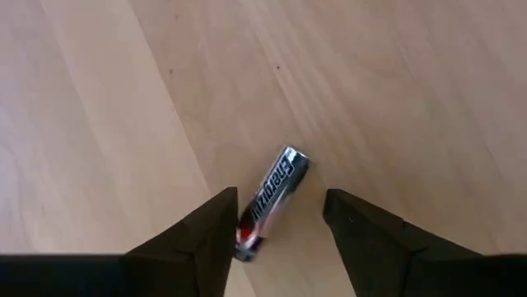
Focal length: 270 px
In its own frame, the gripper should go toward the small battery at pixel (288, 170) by 0.1 cm to the left and 1.4 cm up.
